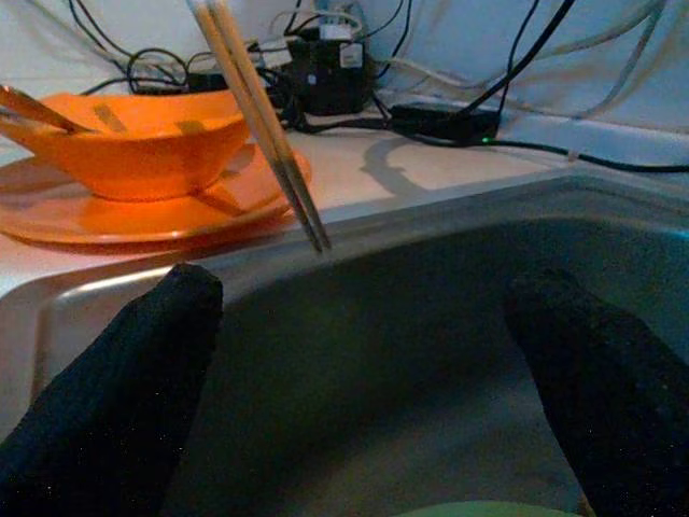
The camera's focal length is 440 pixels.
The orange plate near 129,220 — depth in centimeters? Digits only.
26.5

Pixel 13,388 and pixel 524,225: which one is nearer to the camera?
pixel 13,388

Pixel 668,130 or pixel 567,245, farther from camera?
pixel 668,130

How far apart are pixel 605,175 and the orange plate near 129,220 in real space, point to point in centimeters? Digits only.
37.4

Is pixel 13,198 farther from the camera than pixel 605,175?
no

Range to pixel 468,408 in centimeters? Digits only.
33.4

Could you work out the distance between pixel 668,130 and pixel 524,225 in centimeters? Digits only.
18.0

